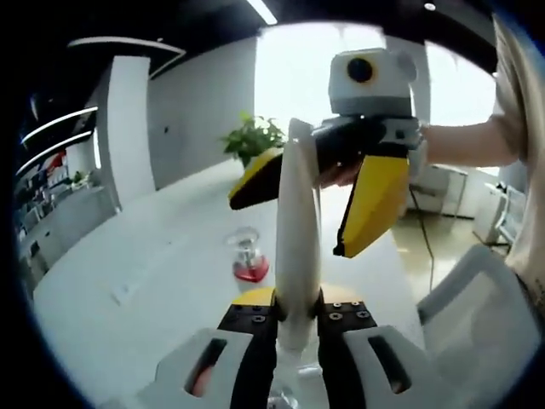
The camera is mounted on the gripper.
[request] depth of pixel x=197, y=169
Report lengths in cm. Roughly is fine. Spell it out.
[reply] two hundred fifty-five centimetres
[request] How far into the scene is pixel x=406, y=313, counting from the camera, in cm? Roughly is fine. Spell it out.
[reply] twenty-three centimetres
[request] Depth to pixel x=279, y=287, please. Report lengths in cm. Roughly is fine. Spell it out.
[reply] nine centimetres
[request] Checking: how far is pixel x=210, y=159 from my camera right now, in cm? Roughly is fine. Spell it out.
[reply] two hundred forty-seven centimetres
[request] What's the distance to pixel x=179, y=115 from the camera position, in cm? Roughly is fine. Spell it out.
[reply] two hundred seventeen centimetres
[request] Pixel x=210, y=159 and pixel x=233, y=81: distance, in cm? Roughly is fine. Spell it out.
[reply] one hundred twenty-one centimetres
